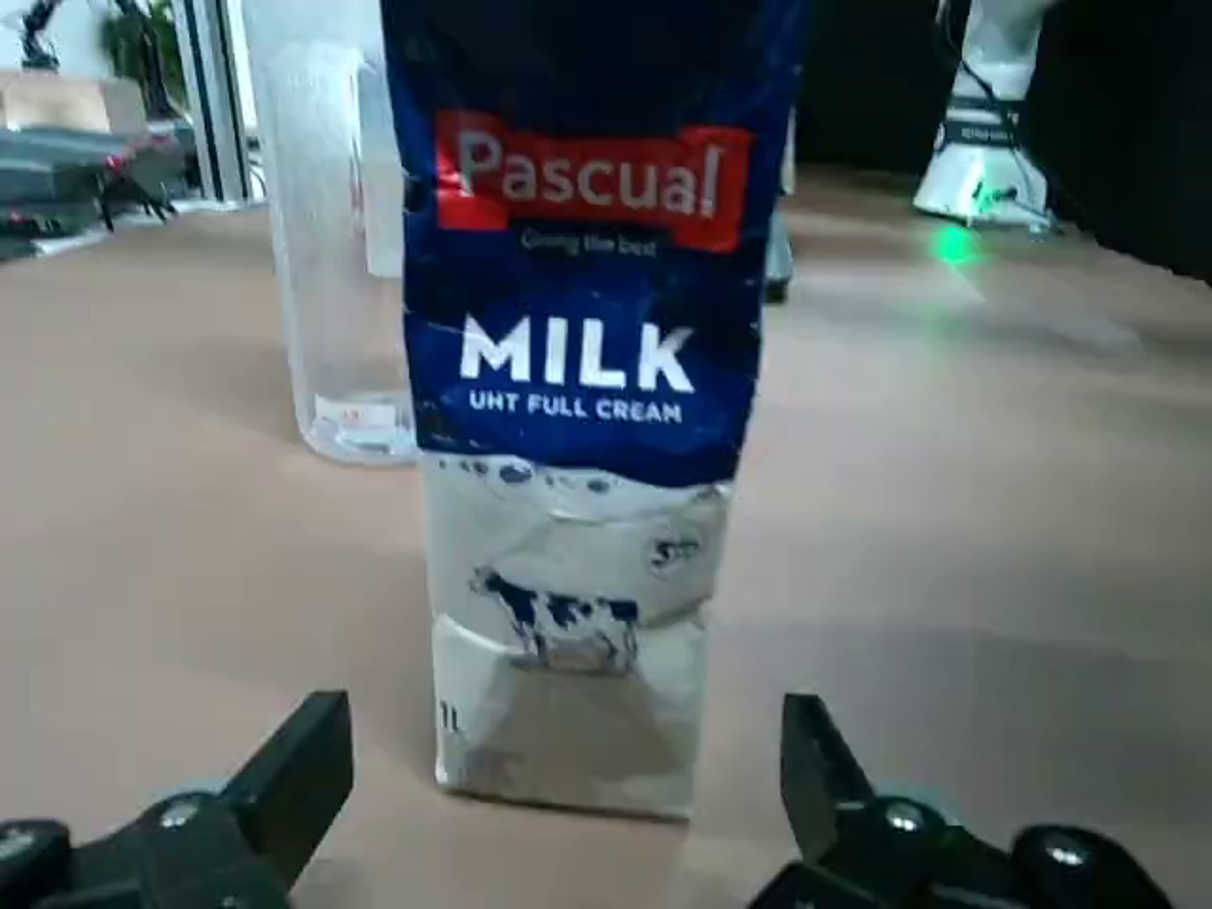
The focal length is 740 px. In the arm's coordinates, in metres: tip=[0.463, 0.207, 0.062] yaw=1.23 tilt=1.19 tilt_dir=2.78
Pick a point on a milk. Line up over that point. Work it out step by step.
Milk: at (586, 419)
Where the gripper would land: (563, 877)
Offset right in the image ~ 0.000 m
Offset up in the image ~ 0.017 m
Image right, in the arm's axes = (cos(yaw), sin(yaw)) = (cos(1.23), sin(1.23)) = (0.334, 0.942)
Image up, in the arm's axes = (-sin(yaw), cos(yaw)) = (-0.942, 0.334)
Move = offset right * image right + offset up * image up = 0.000 * (0.334, 0.942) + 0.017 * (-0.942, 0.334) = (-0.016, 0.006) m
New position = tip + move = (0.463, 0.207) + (-0.016, 0.006) = (0.447, 0.213) m
Length of the move = sqrt((-0.016)**2 + 0.006**2) = 0.017 m
Already lined up (within 0.02 m)? 0.017 < 0.02, so yes
